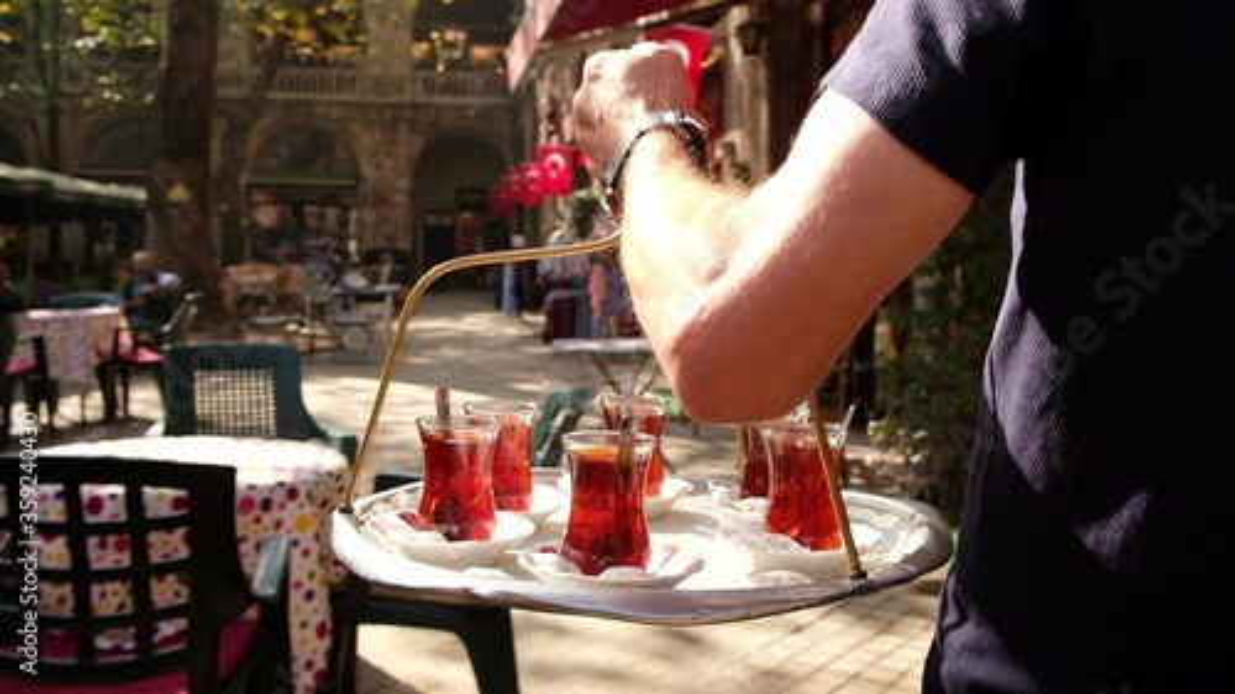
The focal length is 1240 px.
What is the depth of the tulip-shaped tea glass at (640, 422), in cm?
189.2
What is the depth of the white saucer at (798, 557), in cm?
138.0
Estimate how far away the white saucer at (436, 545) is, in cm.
140.8
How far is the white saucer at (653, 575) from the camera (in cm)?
133.6
